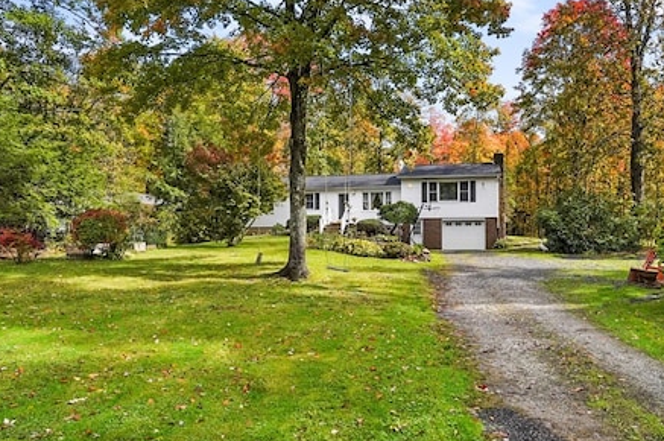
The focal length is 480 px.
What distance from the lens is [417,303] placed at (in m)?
10.9

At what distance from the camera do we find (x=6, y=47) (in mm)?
19621

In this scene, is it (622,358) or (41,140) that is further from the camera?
(41,140)

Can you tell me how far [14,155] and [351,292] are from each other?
41.4 feet

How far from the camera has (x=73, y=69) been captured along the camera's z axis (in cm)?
2094

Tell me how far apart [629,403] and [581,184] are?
2540cm

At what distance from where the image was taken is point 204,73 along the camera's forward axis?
13646 mm

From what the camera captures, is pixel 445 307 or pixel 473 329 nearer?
pixel 473 329

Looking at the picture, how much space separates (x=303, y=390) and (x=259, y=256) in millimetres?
11417

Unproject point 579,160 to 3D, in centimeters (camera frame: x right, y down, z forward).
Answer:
(1285, -312, 2411)

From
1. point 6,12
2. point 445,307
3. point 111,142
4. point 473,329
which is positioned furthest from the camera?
point 111,142

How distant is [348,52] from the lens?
13.5 meters

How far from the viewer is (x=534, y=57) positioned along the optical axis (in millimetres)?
26789

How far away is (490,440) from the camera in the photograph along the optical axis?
4409mm

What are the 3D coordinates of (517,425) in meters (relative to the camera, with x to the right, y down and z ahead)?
(1.87, 2.05, 4.72)

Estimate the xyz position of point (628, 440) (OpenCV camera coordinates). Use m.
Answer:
(2.77, 2.05, 4.31)

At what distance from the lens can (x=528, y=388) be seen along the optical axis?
5.71 meters

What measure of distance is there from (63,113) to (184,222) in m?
7.16

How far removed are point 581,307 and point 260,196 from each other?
53.9 ft

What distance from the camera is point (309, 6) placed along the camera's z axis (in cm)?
1269

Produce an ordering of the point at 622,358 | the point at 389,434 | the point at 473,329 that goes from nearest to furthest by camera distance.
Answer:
1. the point at 389,434
2. the point at 622,358
3. the point at 473,329

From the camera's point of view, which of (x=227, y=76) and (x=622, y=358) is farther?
(x=227, y=76)

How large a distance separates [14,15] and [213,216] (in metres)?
10.7
